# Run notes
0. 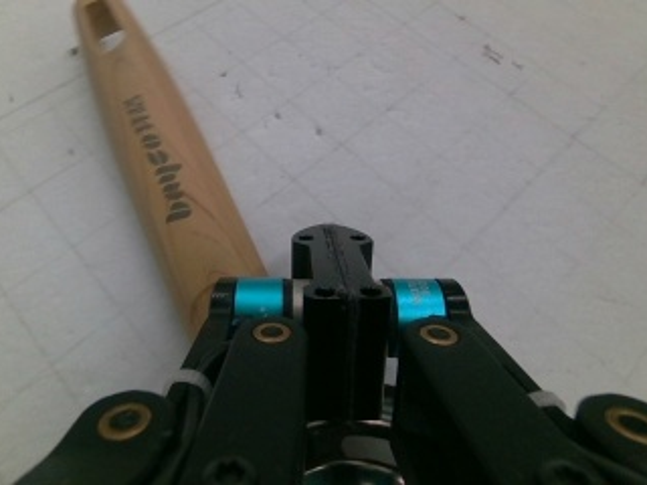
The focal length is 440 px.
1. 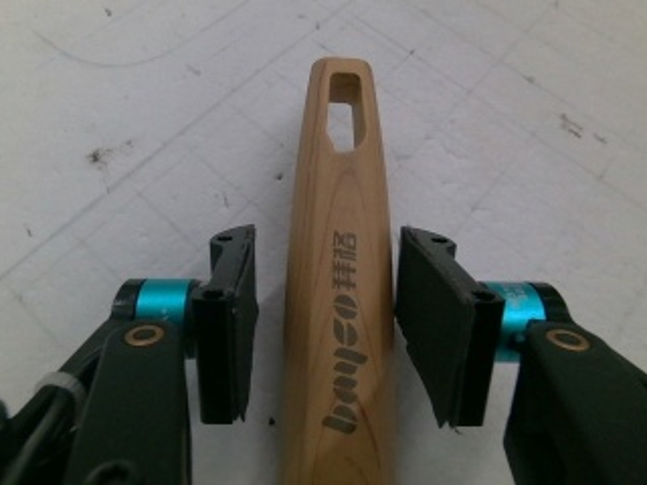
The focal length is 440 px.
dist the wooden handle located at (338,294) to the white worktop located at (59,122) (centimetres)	9.9
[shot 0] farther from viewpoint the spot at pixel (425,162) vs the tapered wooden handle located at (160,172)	spot at pixel (425,162)
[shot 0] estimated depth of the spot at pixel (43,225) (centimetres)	11.5
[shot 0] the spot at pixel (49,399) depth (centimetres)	9.6
